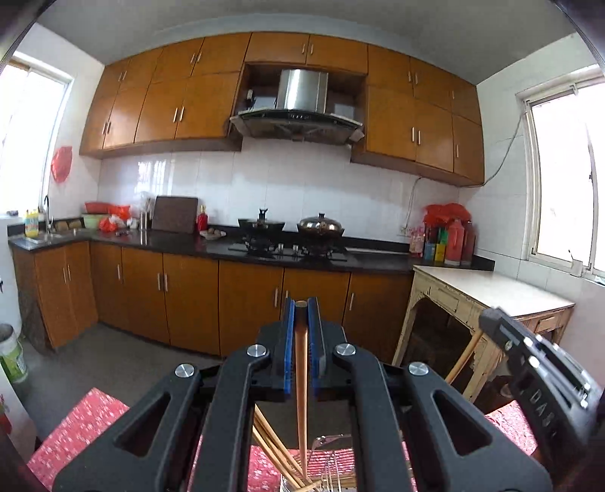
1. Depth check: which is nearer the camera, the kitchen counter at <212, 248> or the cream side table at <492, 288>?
the cream side table
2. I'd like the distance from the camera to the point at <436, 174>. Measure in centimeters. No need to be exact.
155 centimeters
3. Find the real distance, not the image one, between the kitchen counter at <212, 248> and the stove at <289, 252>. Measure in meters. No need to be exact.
0.46 meters
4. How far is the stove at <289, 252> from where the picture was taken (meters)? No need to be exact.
1.38 meters
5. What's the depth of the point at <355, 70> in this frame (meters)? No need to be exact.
1.26 meters
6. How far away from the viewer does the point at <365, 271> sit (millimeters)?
1261 millimeters
